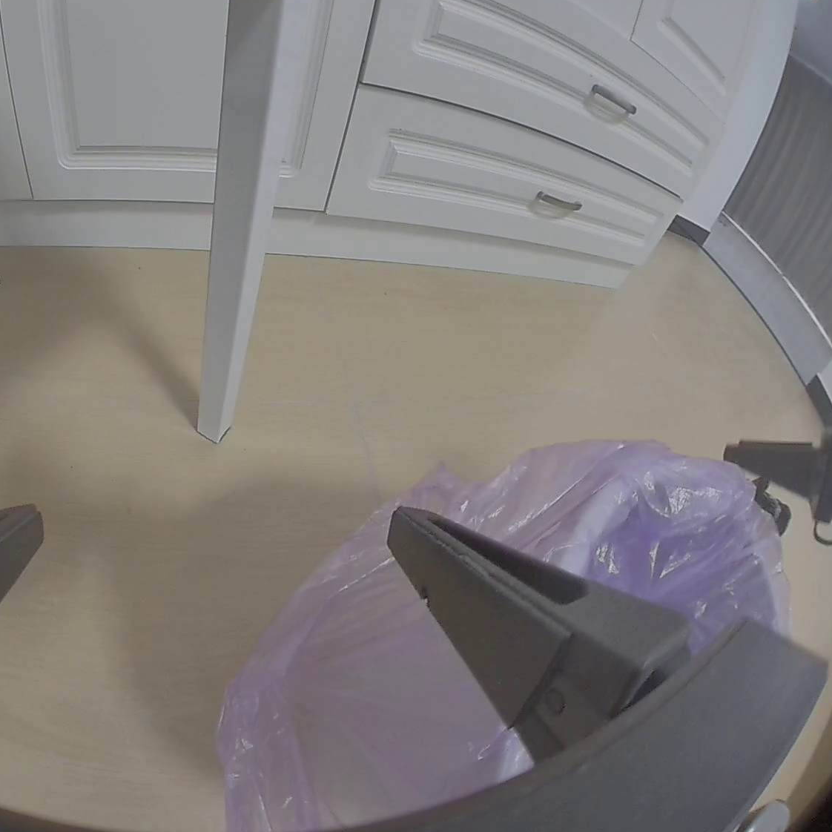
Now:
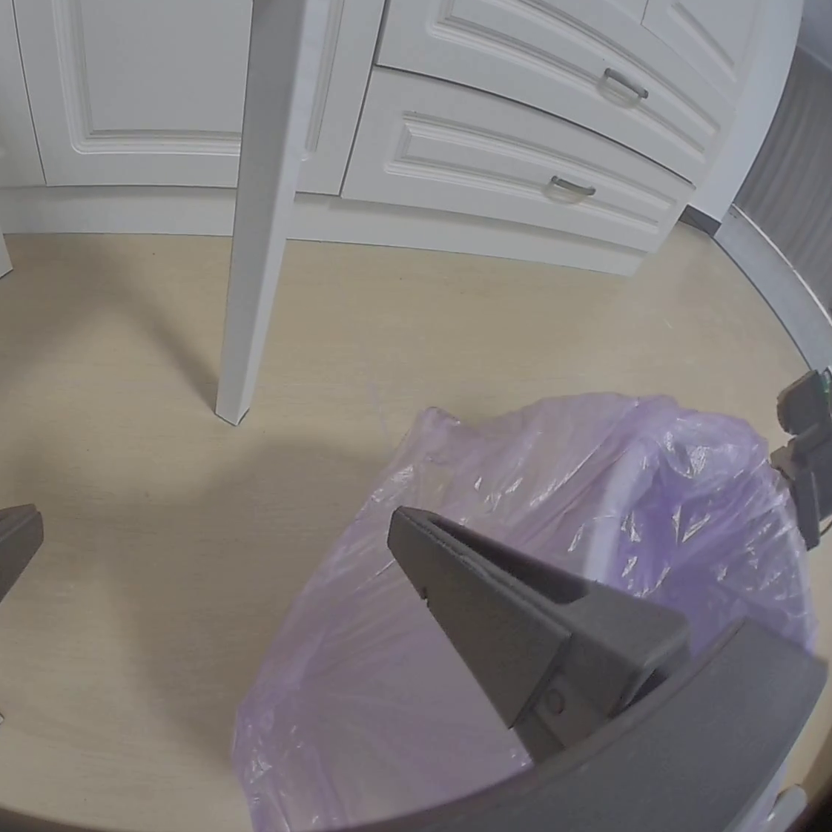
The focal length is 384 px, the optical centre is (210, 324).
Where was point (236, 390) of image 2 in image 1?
[216, 407]
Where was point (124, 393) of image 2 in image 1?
[108, 409]
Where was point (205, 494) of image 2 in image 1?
[186, 511]
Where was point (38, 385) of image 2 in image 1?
[23, 401]
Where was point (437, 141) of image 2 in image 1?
[422, 157]
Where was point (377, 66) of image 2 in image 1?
[362, 84]
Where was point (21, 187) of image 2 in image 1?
[9, 201]
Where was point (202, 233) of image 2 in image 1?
[187, 248]
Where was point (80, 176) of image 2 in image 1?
[67, 191]
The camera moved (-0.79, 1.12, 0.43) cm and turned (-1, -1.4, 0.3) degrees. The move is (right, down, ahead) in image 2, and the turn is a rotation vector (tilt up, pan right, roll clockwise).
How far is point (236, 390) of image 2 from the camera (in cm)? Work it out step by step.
Same point in image 1: (216, 407)
Lens distortion: small
Without the rotation = (216, 407) rotated by (1, 1.4, -0.3) degrees = (226, 400)
Disparity in x = 226 - 236 = -10 px
Pixels from centre = 226 - 210 = 16 px
Depth = (focal length · move right - pixels from centre · move ahead) / disparity = (384 · (-0.79) - 16 · 0.43) / (-10) = (-303.36 - 6.88) / (-10) = -310.24 / (-10) = 31.0 cm
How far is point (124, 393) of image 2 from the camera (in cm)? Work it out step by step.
Same point in image 1: (108, 409)
Lens distortion: small
Without the rotation = (108, 409) rotated by (1, 1.4, -0.3) degrees = (119, 402)
Disparity in y = 402 - 393 = 9 px, too small to triangulate
Depth ≈ 37.7 cm
